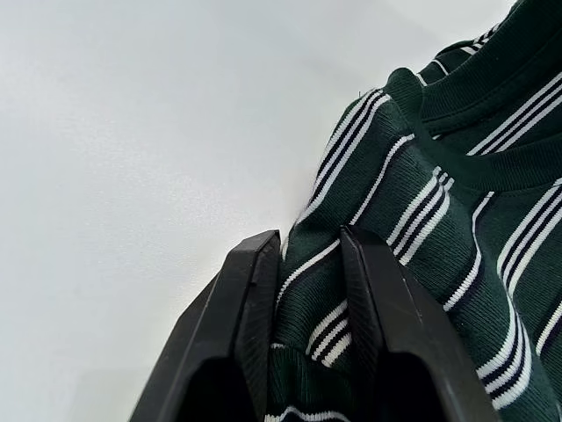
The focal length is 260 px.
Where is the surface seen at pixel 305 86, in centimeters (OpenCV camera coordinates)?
(0.8, -7.7, 14.7)

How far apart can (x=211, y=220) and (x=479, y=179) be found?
115mm

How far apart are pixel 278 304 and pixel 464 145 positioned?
11.3 centimetres

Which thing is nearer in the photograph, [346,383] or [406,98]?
[346,383]

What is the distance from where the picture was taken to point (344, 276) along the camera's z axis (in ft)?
0.281

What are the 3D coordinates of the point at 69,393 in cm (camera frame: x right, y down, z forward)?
(-6.5, 5.0, 7.8)

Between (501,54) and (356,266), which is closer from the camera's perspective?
(356,266)

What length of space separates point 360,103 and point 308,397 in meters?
0.097

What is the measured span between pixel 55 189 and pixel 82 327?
52 millimetres

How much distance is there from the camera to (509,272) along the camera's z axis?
0.324 feet

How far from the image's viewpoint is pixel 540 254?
100 millimetres

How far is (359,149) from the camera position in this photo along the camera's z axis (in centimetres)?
9.6

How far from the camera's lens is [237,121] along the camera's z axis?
12.7 centimetres

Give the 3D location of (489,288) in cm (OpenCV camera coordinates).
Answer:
(5.7, 1.8, 7.6)

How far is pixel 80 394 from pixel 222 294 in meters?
0.060

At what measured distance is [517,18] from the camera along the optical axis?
11.3 centimetres

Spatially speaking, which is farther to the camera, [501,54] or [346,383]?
[501,54]

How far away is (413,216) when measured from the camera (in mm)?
87

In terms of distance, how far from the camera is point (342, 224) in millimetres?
96

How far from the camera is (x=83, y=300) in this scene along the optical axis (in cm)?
8.7
